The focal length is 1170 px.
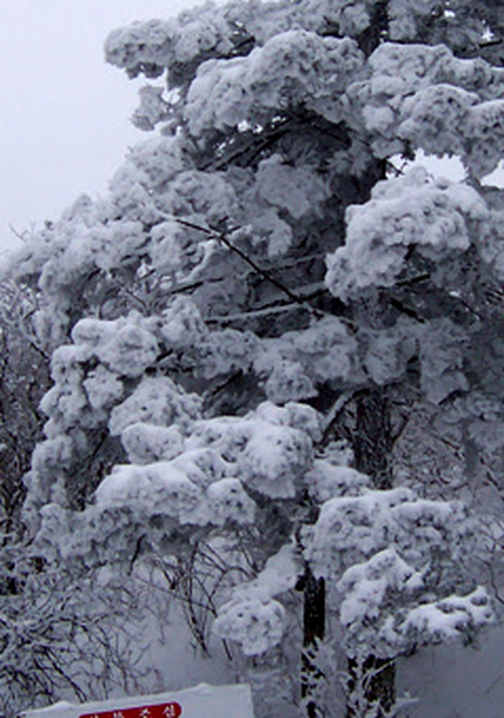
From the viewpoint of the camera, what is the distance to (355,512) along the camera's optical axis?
7.44 meters

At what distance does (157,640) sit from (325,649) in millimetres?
4745

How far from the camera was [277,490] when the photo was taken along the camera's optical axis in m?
7.48

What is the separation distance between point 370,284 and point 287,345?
118 cm

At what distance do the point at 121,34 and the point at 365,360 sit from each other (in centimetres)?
311

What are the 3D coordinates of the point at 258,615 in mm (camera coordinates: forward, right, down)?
(7554, 45, 1629)

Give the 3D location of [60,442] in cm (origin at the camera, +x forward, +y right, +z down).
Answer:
(844, -136, 59)

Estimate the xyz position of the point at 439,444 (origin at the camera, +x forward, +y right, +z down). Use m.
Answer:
(14.56, 2.35, 1.06)

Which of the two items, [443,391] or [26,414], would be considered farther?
[26,414]

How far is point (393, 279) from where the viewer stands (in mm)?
7565

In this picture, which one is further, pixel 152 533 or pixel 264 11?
pixel 264 11

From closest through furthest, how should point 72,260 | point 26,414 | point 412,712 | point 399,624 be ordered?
point 399,624, point 72,260, point 412,712, point 26,414

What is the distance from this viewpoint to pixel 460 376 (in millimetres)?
8706

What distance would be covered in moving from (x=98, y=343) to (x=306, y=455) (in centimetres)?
169

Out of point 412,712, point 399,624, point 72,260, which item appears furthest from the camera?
point 412,712

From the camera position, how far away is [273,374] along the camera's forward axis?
338 inches

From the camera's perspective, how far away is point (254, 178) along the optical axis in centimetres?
917

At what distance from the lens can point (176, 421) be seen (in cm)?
796

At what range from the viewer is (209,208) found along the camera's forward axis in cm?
871

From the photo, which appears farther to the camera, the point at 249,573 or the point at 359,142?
the point at 249,573

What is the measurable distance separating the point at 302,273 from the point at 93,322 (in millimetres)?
2191

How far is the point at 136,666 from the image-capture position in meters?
12.0

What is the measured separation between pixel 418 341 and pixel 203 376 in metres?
1.65
